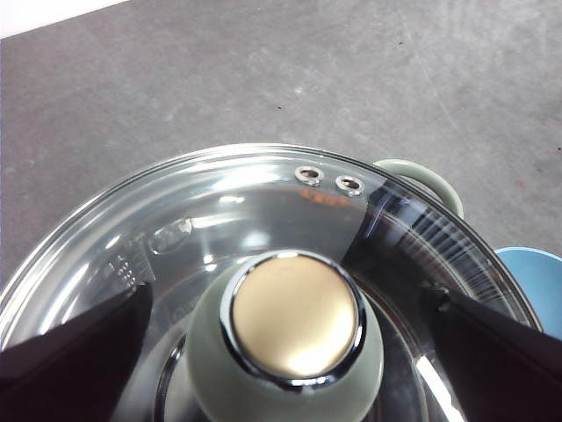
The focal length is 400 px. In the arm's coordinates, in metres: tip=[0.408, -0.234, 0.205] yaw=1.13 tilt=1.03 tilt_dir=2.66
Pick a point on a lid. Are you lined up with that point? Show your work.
Lid: pixel (204, 211)
Going straight down, the gripper lands at: (287, 292)
Error right in the image ≈ -0.042 m
Error up in the image ≈ 0.072 m
Image right, in the arm's axes = (cos(yaw), sin(yaw)) = (cos(1.13), sin(1.13)) = (0.427, 0.904)
Image up, in the arm's axes = (-sin(yaw), cos(yaw)) = (-0.904, 0.427)
Move = error right × image right + error up × image up = -0.042 × (0.427, 0.904) + 0.072 × (-0.904, 0.427) = (-0.083, -0.007) m
Target = tip + move = (0.408, -0.234) + (-0.083, -0.007) = (0.325, -0.241) m
Distance to move = √((-0.083)² + (-0.007)²) = 0.083 m
Lined up (within 0.02 m)? 0.083 ≥ 0.02, so no
